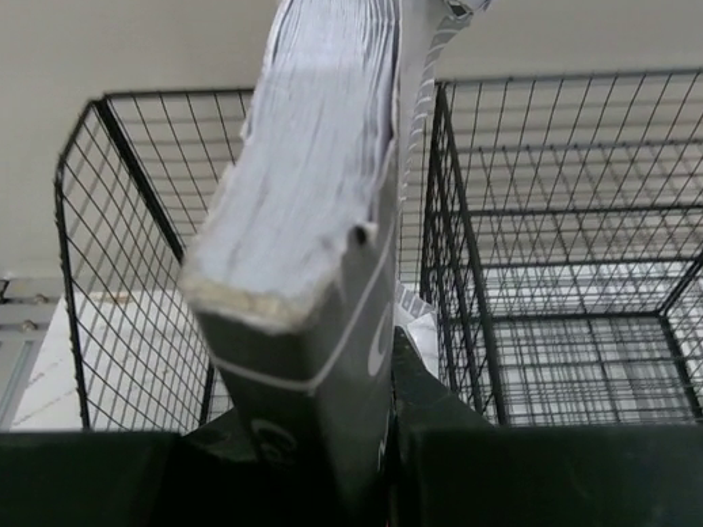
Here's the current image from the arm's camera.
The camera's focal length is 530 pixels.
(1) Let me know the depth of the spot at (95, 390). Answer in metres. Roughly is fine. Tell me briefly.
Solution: Seen from the camera, the spot at (95, 390) lies at a depth of 0.46 m.
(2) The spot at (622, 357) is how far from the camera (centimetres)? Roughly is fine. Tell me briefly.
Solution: Relative to the camera, the spot at (622, 357) sits at a depth of 44 cm.
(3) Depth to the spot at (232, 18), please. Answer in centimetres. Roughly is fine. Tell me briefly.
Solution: From where the picture was taken, the spot at (232, 18) is about 31 cm away.
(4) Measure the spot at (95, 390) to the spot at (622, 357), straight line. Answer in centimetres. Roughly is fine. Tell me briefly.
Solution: The distance separating the spot at (95, 390) and the spot at (622, 357) is roughly 45 cm.
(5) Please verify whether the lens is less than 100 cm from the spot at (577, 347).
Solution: Yes
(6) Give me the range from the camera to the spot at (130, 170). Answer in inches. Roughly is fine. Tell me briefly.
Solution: Relative to the camera, the spot at (130, 170) sits at a depth of 13 in.
